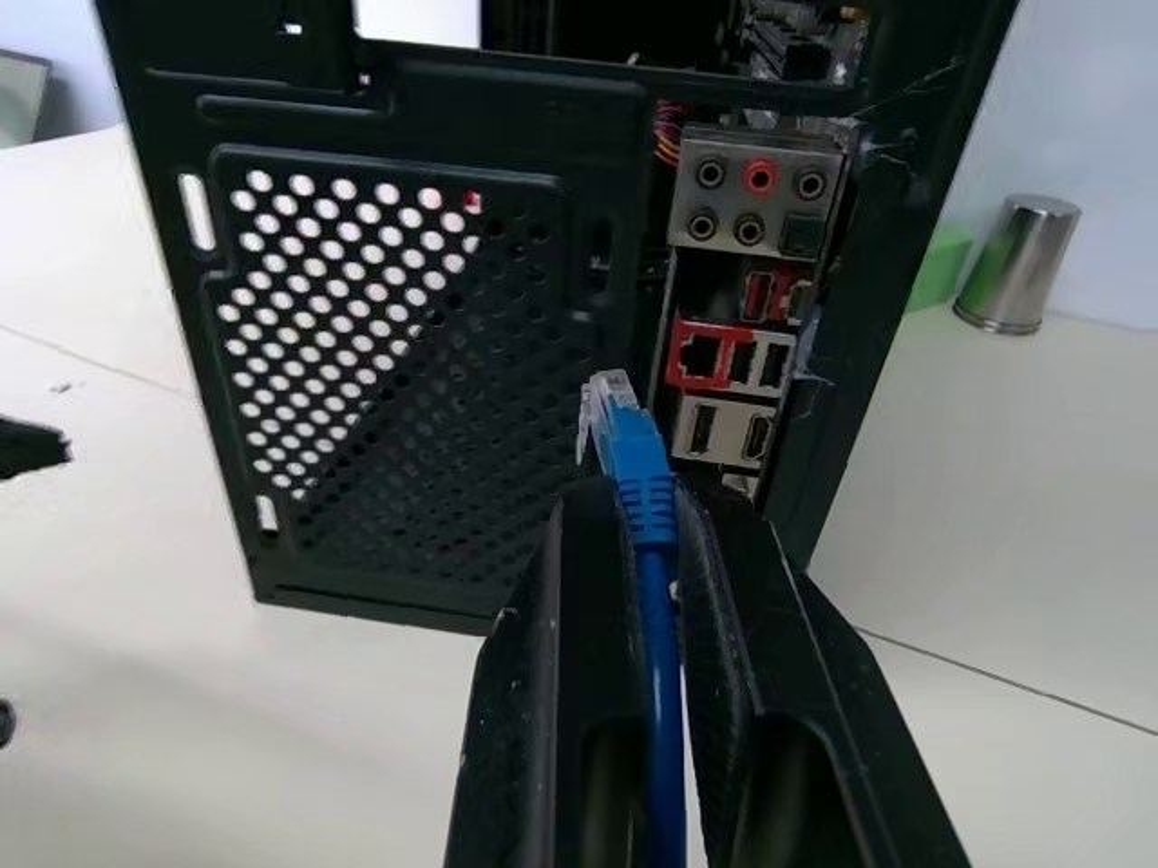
[request] Estimate how far from the lens the metal cup near (1014, 264) is. Tell me briefly.
[reply] Approximately 476mm.
[request] How long does the metal cup near (1014, 264) measure from end to end? Tell me briefly.
[reply] around 93mm
[request] Find the true width of the metal cup near (1014, 264). Tell me briefly.
[reply] My estimate is 49mm.
